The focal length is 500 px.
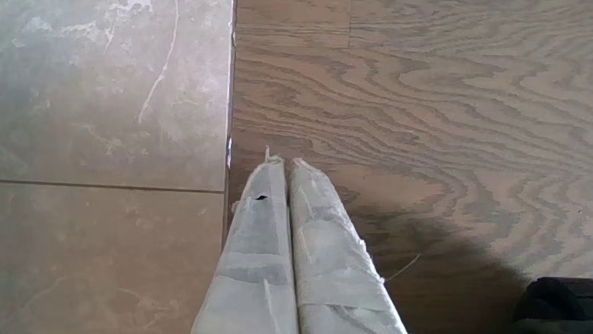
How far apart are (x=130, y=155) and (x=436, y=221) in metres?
0.367

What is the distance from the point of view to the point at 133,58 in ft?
1.847

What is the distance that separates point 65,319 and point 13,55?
12.51 inches

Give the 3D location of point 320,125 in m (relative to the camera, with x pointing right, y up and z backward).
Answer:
(0.026, 0.047, -0.587)

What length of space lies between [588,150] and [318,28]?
340 mm

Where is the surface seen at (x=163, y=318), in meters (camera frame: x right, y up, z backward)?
(-0.158, -0.181, -0.567)

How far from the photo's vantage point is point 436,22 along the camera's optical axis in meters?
0.593

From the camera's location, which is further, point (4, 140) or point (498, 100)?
point (498, 100)

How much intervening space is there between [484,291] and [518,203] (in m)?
0.110

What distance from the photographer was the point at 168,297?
0.568 meters

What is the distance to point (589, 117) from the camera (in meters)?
0.610

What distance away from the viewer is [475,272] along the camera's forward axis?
60.8cm

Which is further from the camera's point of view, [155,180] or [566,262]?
[566,262]

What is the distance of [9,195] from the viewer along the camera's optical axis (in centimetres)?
55.0

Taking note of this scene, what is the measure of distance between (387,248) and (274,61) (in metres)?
0.256

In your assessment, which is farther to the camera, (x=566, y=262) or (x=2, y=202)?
(x=566, y=262)

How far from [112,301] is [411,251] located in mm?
360

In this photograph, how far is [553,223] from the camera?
61.2cm

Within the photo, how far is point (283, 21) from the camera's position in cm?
58.0

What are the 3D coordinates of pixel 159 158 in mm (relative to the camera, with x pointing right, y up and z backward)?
(-160, 9, -567)

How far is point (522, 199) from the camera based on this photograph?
608 mm
